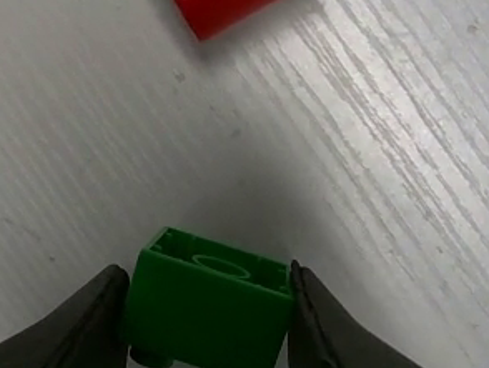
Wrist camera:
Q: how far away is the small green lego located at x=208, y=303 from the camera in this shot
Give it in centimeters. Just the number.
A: 12.8
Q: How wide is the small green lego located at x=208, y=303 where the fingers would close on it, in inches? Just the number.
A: 1.2
